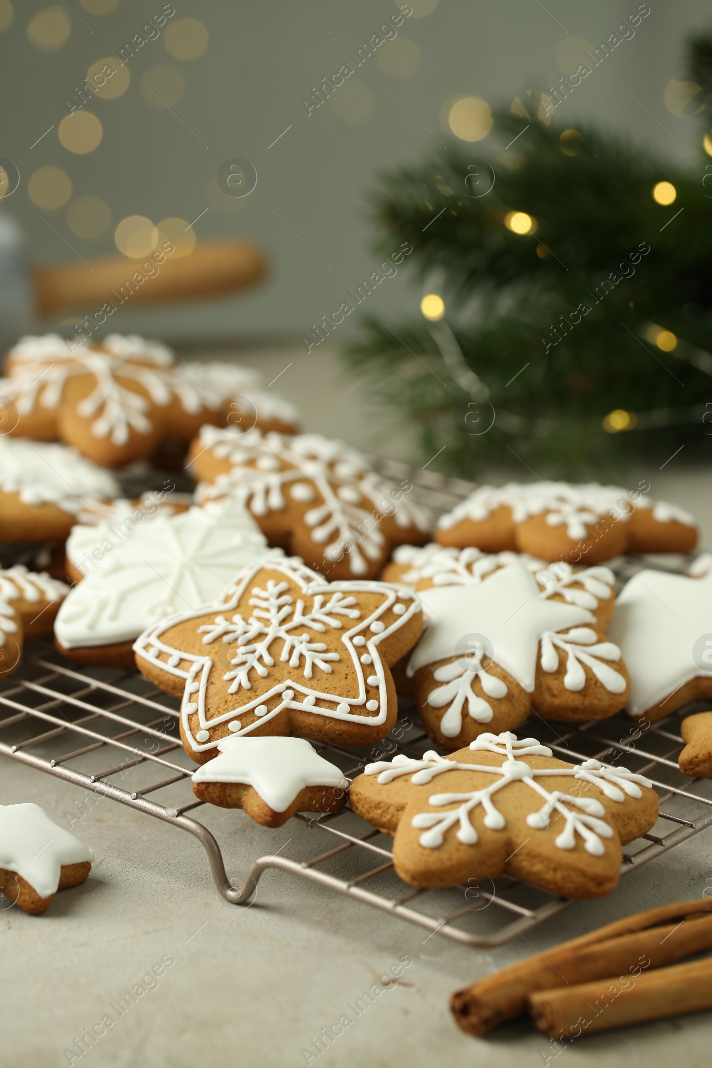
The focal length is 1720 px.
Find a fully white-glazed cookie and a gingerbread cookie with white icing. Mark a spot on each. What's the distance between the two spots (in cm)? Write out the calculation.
Fully white-glazed cookie: at (153, 577), depth ≈ 60.9 cm
Gingerbread cookie with white icing: at (507, 816), depth ≈ 49.0 cm
Offset across the image ≈ 13.2 cm
Depth offset = 60.9 − 49.0 = 11.9 cm
Straight-line distance = √(offset across the image² + depth offset²) = √(13.2² + 11.9²) = 17.8 cm
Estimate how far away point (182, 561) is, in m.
0.616
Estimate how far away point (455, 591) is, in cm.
59.3
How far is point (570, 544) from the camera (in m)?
0.643
